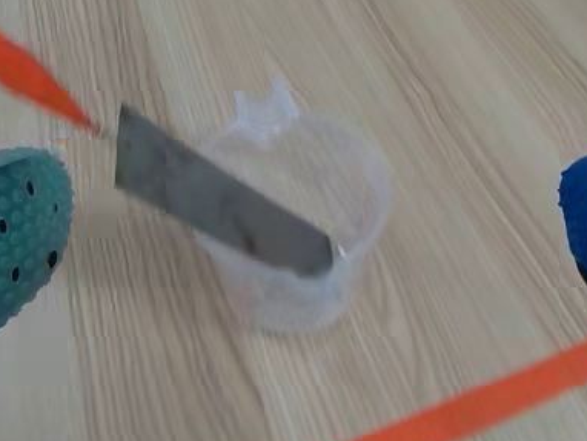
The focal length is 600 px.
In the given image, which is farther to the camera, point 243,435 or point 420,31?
point 420,31

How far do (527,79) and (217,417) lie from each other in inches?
12.85

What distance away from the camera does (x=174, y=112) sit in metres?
0.407

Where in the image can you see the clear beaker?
(289, 300)

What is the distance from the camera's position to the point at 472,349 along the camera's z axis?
12.83 inches

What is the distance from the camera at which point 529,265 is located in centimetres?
35.4

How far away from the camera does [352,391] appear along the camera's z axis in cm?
31.4

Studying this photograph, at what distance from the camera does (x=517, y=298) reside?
0.343m

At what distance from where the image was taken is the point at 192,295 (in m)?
0.338

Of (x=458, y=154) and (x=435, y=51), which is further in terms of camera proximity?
(x=435, y=51)

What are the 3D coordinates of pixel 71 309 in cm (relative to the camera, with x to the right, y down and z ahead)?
(-11.4, 4.5, 33.3)

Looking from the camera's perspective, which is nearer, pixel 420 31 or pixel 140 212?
pixel 140 212

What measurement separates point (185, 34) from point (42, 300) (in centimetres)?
21.7

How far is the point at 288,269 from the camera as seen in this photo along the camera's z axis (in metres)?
0.270

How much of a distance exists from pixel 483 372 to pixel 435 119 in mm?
181

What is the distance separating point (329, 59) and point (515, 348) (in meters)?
0.243

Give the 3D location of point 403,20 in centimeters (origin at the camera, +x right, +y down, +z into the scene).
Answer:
(8.9, -16.2, 47.0)

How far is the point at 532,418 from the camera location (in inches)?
12.08
